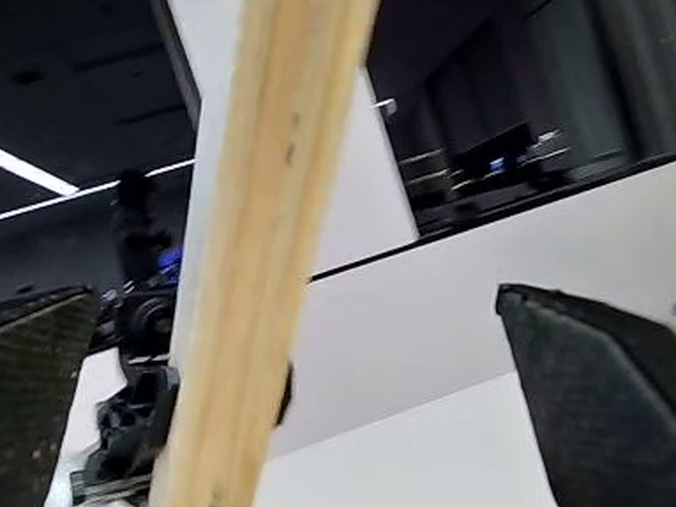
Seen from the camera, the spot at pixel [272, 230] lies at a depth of 14.2 cm.
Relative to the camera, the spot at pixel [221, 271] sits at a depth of 14.0 cm.
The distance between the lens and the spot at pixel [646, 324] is 7.3 cm.
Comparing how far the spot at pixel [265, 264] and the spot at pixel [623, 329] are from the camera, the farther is the spot at pixel [265, 264].
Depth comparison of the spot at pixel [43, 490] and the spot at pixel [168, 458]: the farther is the spot at pixel [168, 458].
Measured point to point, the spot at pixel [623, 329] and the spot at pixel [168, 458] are 13.6 cm apart.
